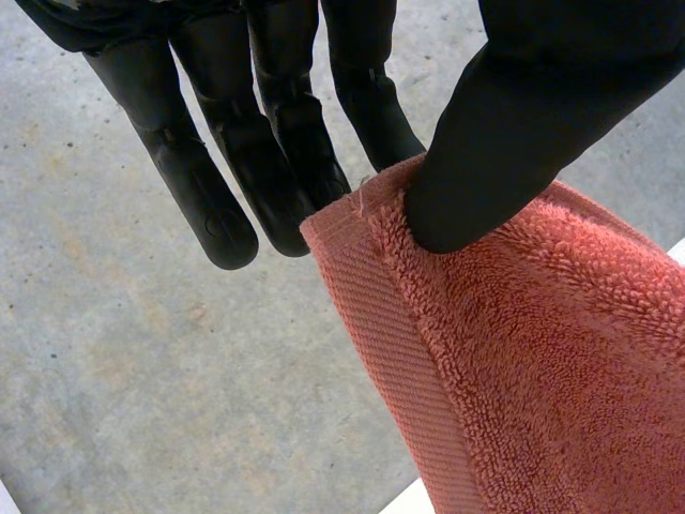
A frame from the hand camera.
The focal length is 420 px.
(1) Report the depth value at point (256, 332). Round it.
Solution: 0.66 metres
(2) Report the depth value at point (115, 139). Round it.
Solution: 0.67 metres
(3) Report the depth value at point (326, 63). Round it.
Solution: 0.78 metres
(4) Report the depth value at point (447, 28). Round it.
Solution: 0.85 metres
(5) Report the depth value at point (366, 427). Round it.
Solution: 0.66 metres
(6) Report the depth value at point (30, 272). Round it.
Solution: 0.61 metres
